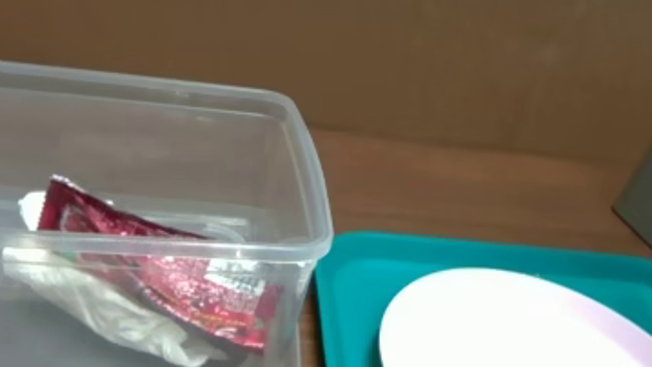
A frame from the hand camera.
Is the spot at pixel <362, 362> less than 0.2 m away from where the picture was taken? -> Nope.
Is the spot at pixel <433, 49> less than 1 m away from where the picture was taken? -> Yep.
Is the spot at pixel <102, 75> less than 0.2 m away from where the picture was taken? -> Nope.
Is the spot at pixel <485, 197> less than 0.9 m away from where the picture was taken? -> Yep.
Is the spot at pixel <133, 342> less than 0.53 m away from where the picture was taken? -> Yep.
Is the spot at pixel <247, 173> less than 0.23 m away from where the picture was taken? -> Nope.
